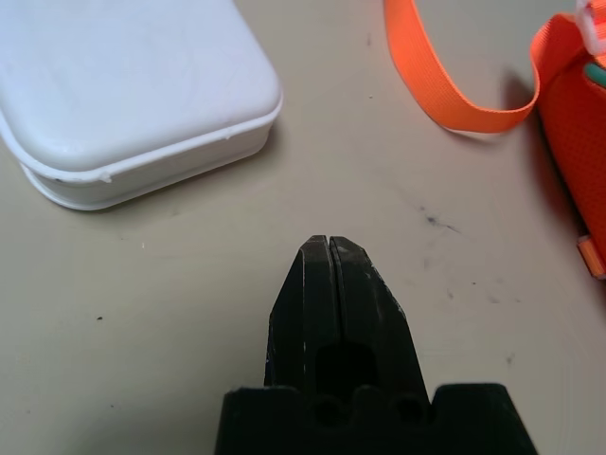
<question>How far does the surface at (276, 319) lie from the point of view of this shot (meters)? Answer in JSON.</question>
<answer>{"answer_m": 0.090}</answer>
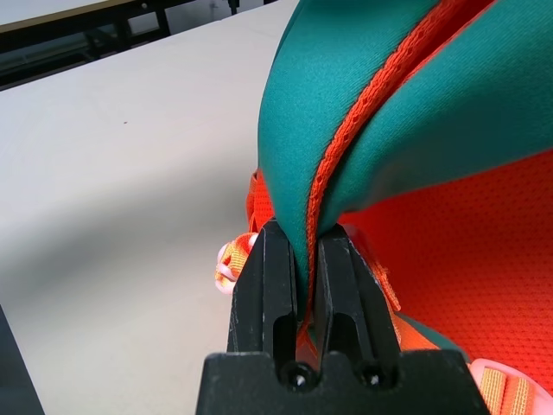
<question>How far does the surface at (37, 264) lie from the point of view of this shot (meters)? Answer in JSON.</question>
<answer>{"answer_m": 0.319}</answer>
